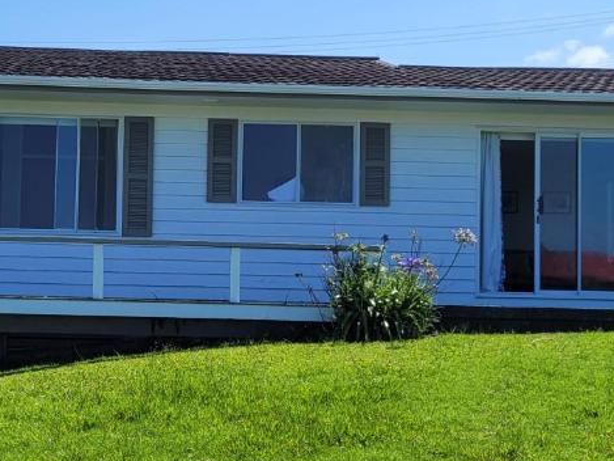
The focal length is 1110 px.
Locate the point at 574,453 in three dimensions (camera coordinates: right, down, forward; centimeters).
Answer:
(164, 139, 716)

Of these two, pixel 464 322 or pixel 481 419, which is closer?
pixel 481 419

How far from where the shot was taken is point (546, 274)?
47.2 ft

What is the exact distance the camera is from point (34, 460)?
7.16 m

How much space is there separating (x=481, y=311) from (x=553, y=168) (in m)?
2.75

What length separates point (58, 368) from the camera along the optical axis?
404 inches

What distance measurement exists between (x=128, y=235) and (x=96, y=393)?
194 inches

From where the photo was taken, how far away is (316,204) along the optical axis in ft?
45.1

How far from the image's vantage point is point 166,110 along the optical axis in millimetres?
13483

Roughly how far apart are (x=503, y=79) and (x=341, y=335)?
502 centimetres

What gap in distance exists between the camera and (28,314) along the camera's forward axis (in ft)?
39.1

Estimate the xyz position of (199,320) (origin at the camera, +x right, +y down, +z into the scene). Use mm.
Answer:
(-1206, 1010, 12392)

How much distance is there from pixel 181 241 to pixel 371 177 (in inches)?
105

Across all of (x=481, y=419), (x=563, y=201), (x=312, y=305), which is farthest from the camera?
(x=563, y=201)

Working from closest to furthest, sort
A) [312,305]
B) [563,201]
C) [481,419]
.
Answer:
[481,419], [312,305], [563,201]

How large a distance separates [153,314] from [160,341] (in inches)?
30.7

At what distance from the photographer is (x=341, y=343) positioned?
11.1m

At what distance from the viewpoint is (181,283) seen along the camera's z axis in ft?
43.7

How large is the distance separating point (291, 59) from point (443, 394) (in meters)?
8.52

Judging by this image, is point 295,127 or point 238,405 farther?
point 295,127

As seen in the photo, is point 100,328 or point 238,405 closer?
point 238,405

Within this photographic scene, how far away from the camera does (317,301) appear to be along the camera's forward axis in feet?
42.0

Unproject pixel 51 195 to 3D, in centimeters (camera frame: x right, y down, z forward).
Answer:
(-314, -43, 1338)
